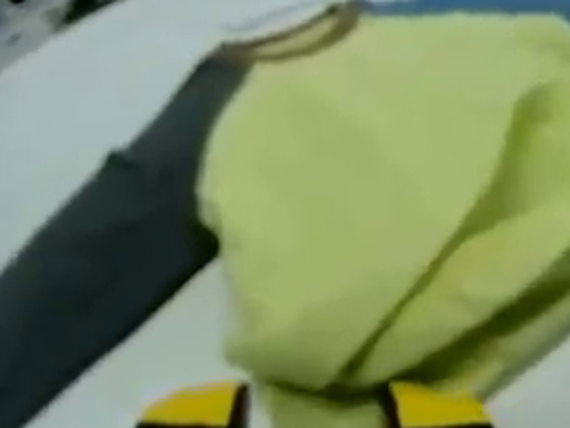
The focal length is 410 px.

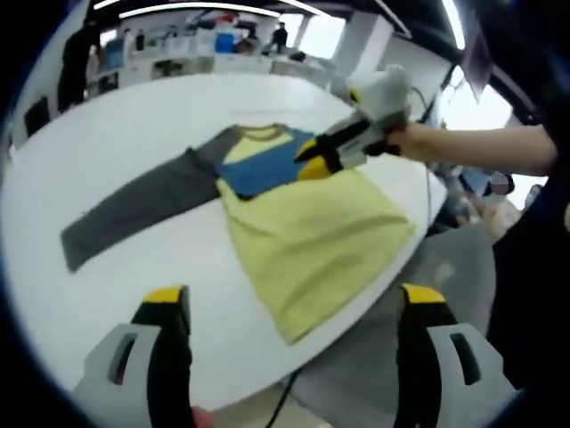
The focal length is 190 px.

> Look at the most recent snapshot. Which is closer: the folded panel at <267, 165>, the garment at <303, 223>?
the garment
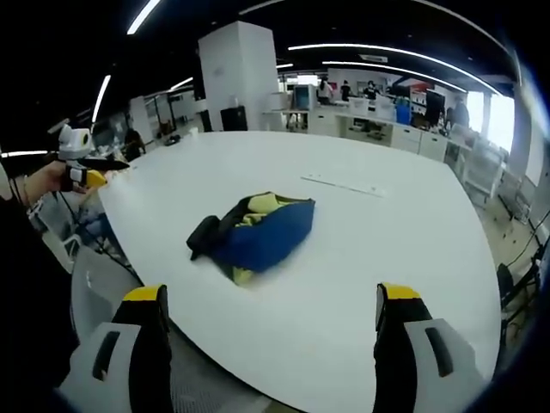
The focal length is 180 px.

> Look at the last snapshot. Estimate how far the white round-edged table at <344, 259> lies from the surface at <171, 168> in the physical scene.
around 96.0 centimeters
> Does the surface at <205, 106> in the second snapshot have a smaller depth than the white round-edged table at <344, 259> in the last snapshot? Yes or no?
no
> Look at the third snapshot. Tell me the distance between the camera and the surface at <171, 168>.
around 89.7 centimeters
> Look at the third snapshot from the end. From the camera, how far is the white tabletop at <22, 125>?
around 40.9 centimeters
